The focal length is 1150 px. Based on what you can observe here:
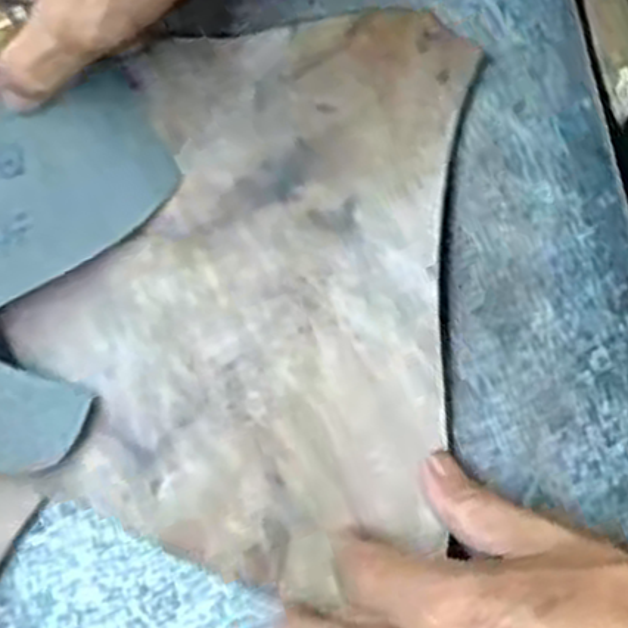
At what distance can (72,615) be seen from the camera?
41.9 cm

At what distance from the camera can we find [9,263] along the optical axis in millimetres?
414

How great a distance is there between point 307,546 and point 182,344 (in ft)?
0.281

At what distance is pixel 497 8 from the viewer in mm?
432

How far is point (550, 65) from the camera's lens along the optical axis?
1.399 ft

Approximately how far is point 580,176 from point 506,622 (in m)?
0.174

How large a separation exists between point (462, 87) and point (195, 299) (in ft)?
0.416

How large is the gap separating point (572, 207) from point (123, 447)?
0.608ft

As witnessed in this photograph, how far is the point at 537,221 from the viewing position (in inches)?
16.54

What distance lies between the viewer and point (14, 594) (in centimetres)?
42.0

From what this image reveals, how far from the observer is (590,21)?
1.413 feet

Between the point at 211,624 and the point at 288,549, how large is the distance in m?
0.038

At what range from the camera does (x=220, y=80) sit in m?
0.431

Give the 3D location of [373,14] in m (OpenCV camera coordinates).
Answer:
(0.022, -0.113, 0.428)

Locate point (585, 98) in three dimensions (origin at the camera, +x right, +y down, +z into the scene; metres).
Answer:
(0.102, -0.081, 0.423)

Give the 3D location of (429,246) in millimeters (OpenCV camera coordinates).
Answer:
(42, -25, 418)

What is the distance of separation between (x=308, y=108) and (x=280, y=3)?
1.75 inches

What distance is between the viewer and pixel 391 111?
428 mm
